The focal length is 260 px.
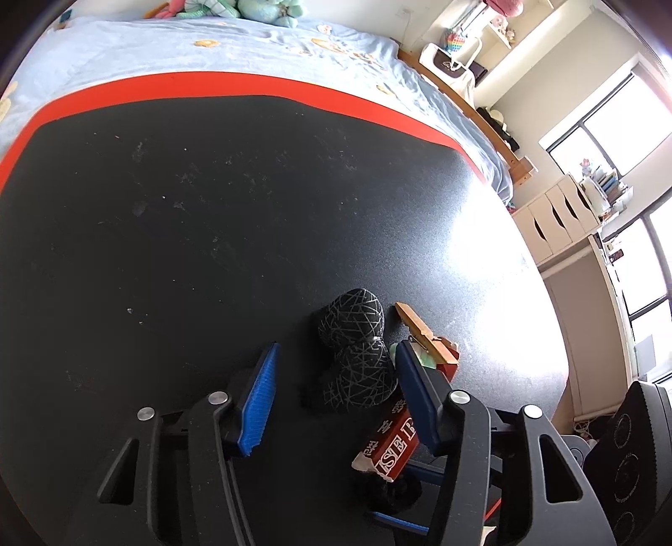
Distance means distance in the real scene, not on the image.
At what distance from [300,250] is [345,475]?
133 millimetres

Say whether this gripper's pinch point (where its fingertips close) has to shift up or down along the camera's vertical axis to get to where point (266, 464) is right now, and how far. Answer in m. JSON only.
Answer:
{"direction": "down", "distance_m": 0.051}

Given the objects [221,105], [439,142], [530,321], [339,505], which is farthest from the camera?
[439,142]

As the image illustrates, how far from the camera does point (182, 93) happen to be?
16.8 centimetres

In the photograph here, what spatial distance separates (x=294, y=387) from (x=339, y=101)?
33.2 cm

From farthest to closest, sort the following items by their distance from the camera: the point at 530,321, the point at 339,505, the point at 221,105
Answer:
the point at 530,321 > the point at 221,105 > the point at 339,505

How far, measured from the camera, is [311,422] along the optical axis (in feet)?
0.383

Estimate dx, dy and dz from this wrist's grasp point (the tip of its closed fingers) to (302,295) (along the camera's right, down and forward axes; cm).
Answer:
(-2.1, -2.9, 1.4)

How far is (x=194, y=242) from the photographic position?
0.127 meters

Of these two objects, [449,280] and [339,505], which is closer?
[339,505]

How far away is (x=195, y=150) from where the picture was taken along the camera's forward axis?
0.150 metres

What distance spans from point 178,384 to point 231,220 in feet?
0.319

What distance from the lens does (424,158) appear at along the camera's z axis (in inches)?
11.94

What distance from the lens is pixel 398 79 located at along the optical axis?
2.615ft

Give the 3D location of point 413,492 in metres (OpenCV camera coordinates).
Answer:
(0.040, 0.112, 0.101)

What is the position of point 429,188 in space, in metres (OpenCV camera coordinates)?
(0.104, -0.110, 0.269)

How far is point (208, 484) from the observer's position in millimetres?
42

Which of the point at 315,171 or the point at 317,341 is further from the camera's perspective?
the point at 315,171

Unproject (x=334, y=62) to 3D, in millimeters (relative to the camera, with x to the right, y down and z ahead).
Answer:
(-16, -664, 559)

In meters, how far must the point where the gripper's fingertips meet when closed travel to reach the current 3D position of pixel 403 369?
0.039

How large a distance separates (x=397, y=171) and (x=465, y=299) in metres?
0.149

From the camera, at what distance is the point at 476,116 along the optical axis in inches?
30.88

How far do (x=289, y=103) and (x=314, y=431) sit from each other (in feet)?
0.969

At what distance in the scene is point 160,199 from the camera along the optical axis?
0.410 ft

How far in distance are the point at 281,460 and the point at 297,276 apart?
0.332ft

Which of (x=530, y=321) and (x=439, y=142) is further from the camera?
(x=439, y=142)

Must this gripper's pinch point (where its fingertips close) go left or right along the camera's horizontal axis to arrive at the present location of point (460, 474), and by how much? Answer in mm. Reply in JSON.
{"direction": "right", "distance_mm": 29}
